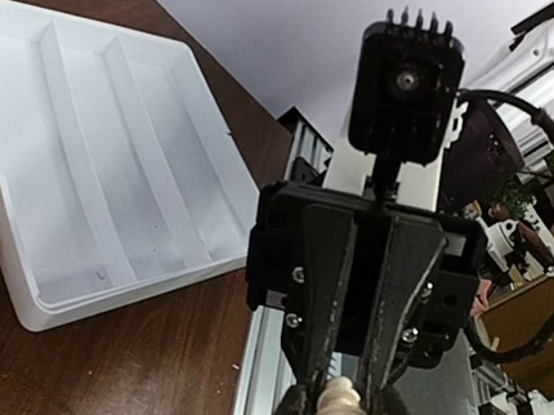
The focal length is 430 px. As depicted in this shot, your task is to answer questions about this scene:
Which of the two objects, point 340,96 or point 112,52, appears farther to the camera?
point 340,96

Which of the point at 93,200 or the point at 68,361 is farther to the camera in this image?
the point at 93,200

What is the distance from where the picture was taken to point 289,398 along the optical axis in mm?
88

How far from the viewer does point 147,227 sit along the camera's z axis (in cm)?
36.7

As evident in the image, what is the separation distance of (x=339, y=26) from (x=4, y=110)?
495 millimetres

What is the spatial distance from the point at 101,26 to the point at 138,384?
13.04 inches

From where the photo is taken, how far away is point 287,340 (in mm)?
168

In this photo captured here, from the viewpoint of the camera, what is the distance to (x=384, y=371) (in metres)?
0.11

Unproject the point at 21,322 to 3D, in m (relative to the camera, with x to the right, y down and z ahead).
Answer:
(-0.166, 0.075, 0.242)

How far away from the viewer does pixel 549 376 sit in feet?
6.32

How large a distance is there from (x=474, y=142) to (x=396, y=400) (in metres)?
0.18

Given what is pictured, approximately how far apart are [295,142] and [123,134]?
1.090 feet

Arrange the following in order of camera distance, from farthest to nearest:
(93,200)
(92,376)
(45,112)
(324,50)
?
1. (324,50)
2. (45,112)
3. (93,200)
4. (92,376)

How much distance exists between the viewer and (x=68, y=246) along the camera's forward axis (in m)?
0.30

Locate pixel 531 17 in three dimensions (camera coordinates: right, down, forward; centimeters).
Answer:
(22.7, -17.2, 31.7)

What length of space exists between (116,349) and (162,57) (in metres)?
0.34

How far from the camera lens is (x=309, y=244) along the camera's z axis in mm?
147

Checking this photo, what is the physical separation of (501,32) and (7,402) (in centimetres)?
74.5

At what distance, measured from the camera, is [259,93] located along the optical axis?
2.342 feet

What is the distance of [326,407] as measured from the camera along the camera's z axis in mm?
91

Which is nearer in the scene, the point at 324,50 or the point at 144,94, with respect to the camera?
the point at 144,94

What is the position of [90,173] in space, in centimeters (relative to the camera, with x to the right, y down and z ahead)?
(-14.4, -2.4, 31.5)

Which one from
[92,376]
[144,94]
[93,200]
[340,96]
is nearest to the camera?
[92,376]
